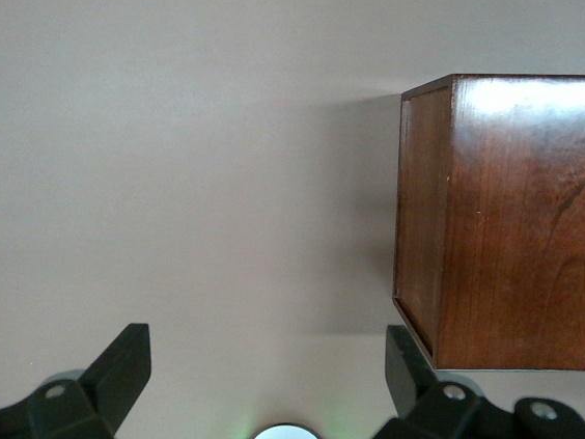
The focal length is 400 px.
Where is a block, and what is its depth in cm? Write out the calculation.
Position in the image: (507, 282)
Opposite edges: (507, 76), (507, 367)
Size in the image = 367 - 76 = 291 px
Physical size ~ 33.7 cm
Depth = focal length * physical size / size in the image = 400 * 33.7 / 291 = 46.3 cm
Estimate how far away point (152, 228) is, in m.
0.67
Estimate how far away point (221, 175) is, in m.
0.65
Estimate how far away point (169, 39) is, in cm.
62.3
